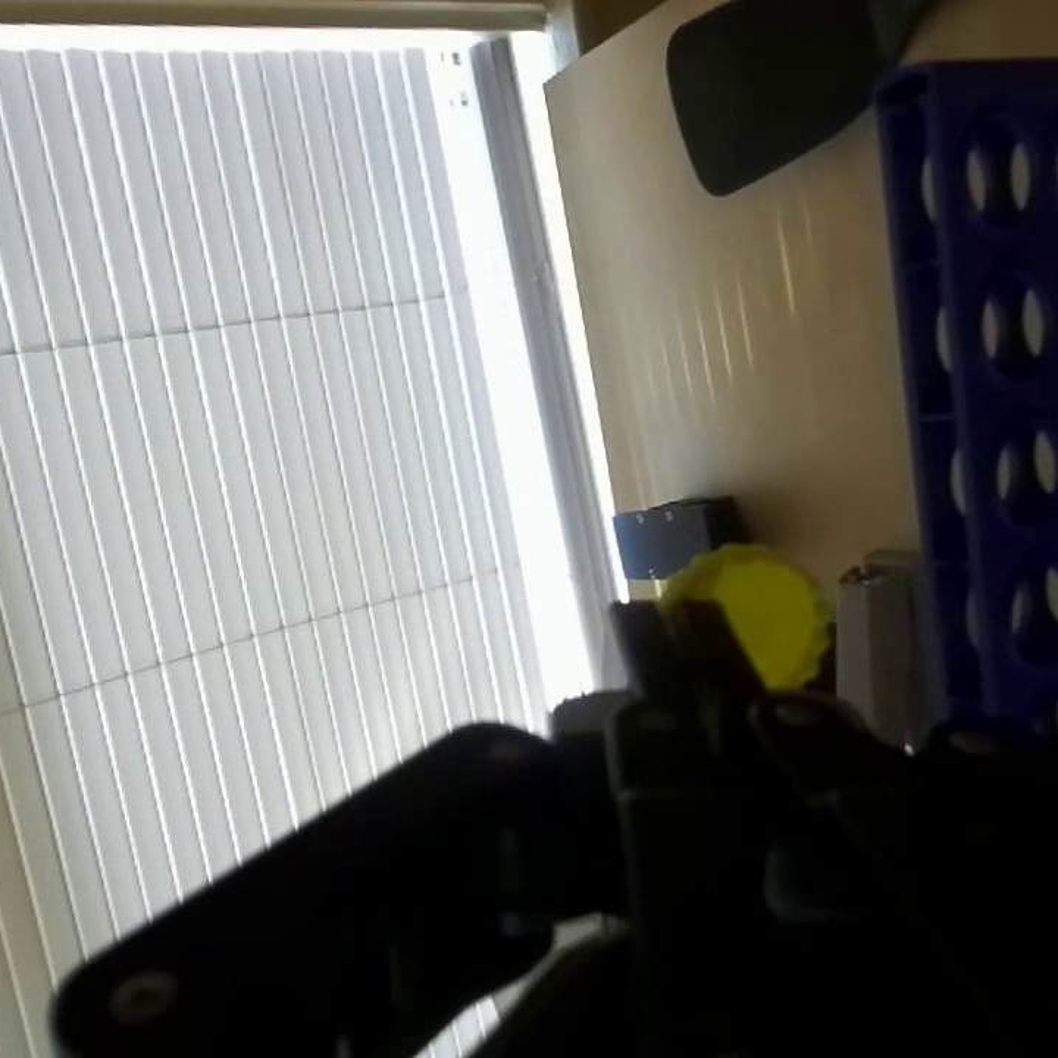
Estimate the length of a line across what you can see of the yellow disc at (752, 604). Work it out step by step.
True size ≈ 2.6 cm
Opposite edges: (694, 559), (822, 659)
Apparent size = sqrt((822 - 694)^2 + (659 - 559)^2) = 162 px
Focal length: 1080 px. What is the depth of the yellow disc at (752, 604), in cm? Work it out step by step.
Depth = focal length * true size / apparent size = 1080 * 2.6 / 162 = 17.3 cm
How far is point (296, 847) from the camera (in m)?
0.10
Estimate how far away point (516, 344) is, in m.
0.79
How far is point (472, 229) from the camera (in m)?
0.78
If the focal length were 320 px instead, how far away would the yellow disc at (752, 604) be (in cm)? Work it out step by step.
Depth = focal length * true size / apparent size = 320 * 2.6 / 162 = 5.1 cm
